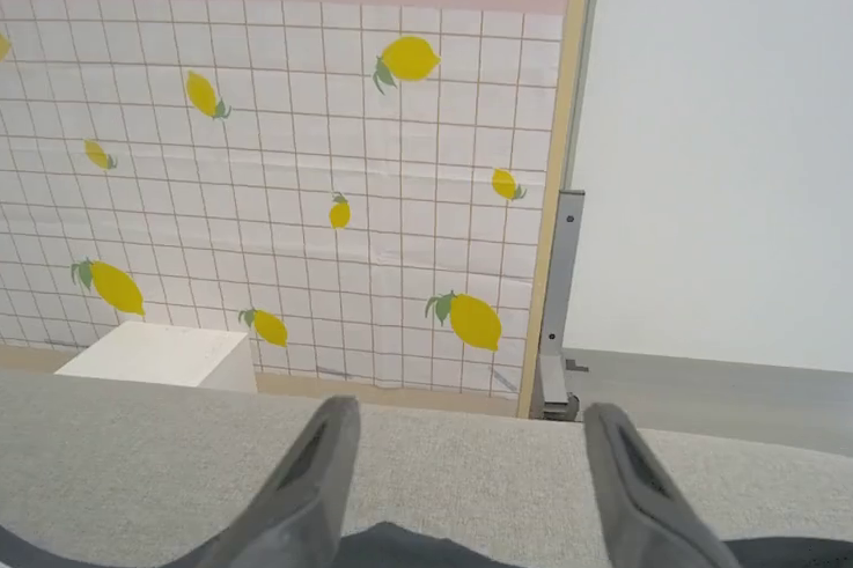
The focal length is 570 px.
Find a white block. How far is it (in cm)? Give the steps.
Pixel: (145, 352)
Edge pixels: (88, 347), (251, 362)
Apparent size = sqrt((251 - 88)**2 + (362 - 347)**2) = 164 px
True size ~ 25.2 cm
Depth = focal length * true size / apparent size = 570 * 25.2 / 164 = 87.6 cm
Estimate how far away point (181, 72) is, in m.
0.748
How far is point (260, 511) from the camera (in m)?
0.081
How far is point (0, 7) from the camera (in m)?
0.729
